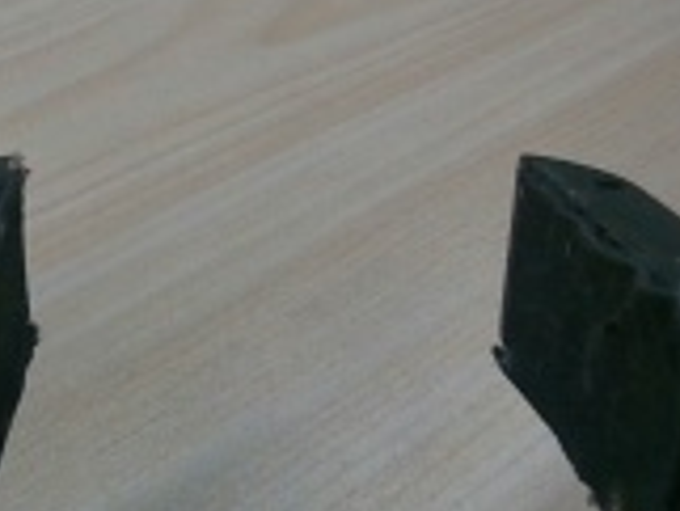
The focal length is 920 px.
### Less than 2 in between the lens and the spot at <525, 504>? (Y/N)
N

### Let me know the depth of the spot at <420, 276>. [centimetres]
16.3 cm

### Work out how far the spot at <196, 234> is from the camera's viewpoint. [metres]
0.164 m

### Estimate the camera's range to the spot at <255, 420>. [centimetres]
14.1 cm

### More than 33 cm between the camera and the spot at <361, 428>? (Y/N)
N

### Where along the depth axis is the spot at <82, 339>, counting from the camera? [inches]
5.8 in

